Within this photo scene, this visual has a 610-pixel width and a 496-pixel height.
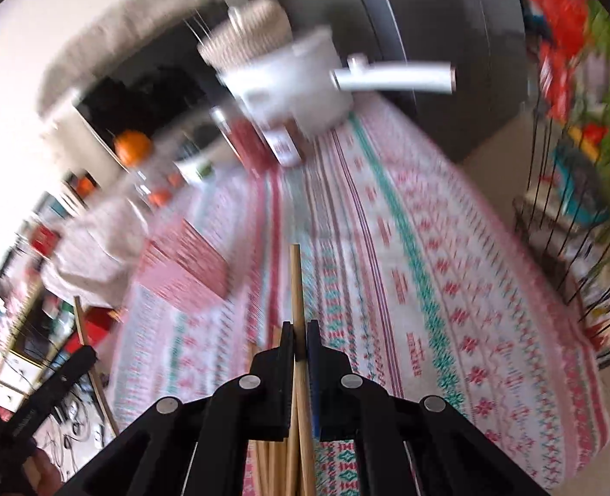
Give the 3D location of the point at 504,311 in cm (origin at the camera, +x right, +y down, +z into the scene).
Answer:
(17.9, 5.2, 18.3)

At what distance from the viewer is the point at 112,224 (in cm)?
61.1

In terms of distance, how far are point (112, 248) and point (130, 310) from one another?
0.365 meters

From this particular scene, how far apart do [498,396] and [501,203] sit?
2.120 ft

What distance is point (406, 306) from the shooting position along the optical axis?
23.3cm

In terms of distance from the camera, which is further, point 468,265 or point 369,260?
point 369,260

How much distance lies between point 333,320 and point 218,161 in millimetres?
372

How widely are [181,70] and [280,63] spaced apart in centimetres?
33.7

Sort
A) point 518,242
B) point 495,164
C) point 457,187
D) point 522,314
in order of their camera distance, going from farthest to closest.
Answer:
1. point 495,164
2. point 457,187
3. point 518,242
4. point 522,314

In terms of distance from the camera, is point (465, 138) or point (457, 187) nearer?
point (457, 187)

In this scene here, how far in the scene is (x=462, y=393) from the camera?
0.161 metres

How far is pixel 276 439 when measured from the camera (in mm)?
60

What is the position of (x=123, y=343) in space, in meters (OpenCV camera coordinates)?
(-0.311, 0.158, 0.355)

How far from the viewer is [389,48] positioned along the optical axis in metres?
0.429

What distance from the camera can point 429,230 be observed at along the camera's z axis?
0.890ft

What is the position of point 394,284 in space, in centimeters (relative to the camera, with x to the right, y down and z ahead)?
(8.9, 3.5, 25.2)

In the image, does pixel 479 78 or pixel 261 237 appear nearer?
pixel 261 237

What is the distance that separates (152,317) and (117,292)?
21.30 inches

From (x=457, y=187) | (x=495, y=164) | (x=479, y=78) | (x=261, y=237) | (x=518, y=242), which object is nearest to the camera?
(x=518, y=242)

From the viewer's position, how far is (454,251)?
9.55 inches

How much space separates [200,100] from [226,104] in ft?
0.945

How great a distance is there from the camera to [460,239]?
0.247m

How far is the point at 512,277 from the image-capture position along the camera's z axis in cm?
19.6
